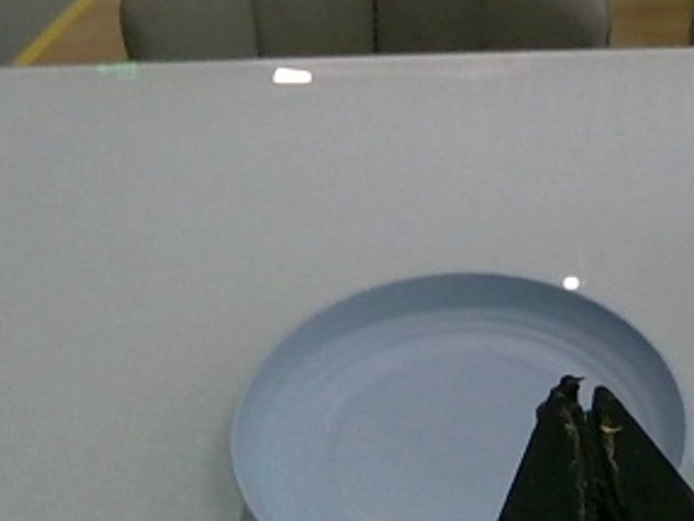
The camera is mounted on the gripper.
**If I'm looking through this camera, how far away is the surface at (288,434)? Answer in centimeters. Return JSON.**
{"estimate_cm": 45.3}

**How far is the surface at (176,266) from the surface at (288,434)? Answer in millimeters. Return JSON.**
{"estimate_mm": 171}

